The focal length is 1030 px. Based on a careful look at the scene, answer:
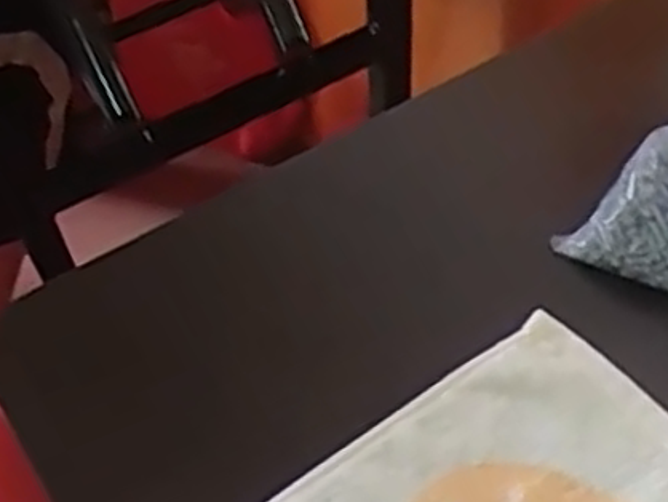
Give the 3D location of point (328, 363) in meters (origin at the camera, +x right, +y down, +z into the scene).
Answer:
(-0.002, 0.059, 0.540)

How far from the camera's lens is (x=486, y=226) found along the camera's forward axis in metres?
0.518

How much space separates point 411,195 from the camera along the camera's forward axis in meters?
0.504

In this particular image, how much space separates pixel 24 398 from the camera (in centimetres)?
49.9

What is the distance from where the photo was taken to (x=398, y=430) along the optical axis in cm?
43.1

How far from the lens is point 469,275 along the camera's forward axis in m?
0.528

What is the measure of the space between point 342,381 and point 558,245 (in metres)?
0.138

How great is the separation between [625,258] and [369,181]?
0.127 metres

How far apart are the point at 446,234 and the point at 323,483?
0.508ft

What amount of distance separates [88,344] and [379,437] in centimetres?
15.5

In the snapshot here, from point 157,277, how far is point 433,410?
0.485 ft

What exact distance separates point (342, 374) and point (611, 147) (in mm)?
183

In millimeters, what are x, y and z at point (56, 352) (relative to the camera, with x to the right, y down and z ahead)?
(-130, 48, 494)

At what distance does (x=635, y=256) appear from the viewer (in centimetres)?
46.5

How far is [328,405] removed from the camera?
54.8 cm

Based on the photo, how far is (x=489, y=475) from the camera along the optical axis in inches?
16.46

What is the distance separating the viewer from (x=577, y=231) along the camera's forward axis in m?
0.490

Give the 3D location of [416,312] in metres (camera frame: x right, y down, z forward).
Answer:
(0.044, 0.032, 0.535)
